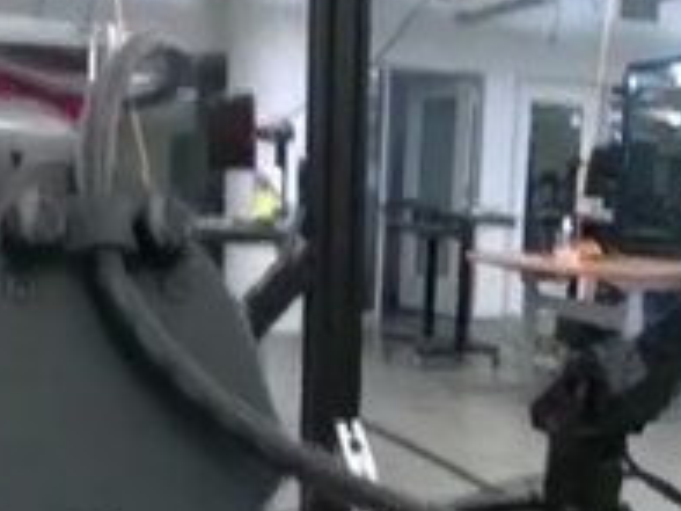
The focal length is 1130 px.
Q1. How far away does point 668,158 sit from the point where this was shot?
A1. 5231 millimetres

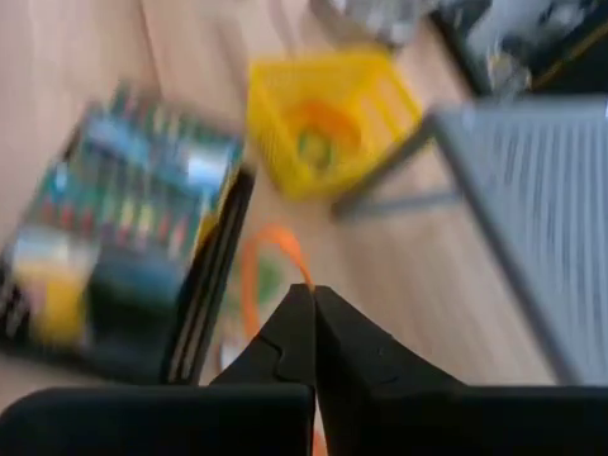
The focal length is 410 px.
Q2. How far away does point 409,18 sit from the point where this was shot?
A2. 459 millimetres

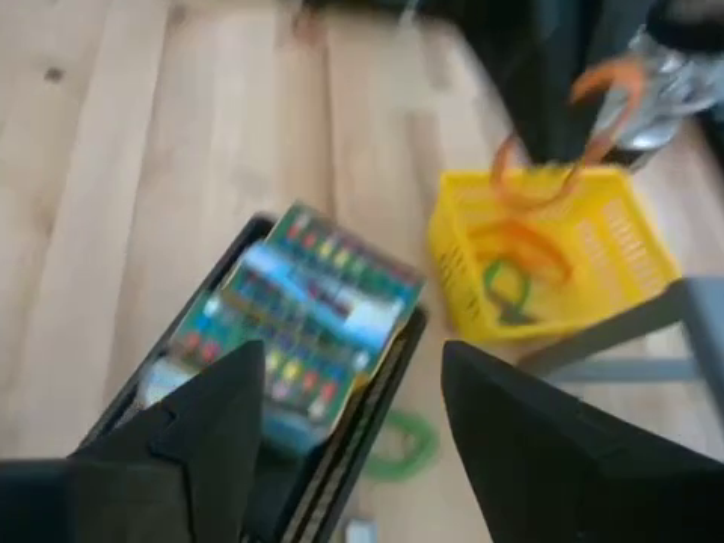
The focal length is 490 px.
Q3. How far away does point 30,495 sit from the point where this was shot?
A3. 33 millimetres

